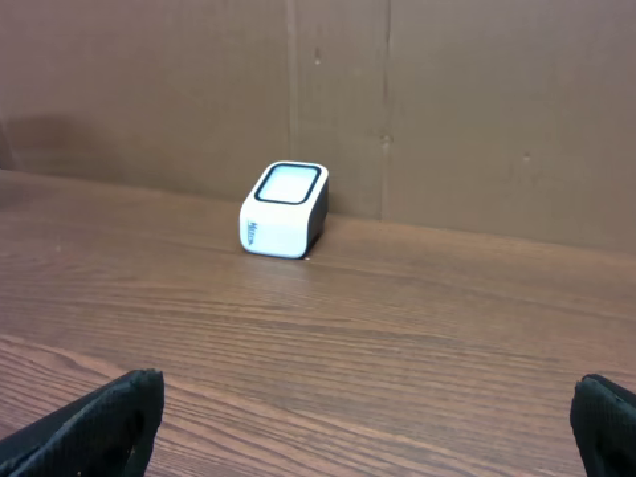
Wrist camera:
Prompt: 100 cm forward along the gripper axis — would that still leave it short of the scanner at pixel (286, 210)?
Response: no

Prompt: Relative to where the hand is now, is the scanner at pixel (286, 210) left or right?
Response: left

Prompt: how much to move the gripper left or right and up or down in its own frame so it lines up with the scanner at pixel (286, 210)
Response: 10.1 cm to the left / 11.4 cm down

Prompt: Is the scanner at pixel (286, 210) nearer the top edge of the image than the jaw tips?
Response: yes

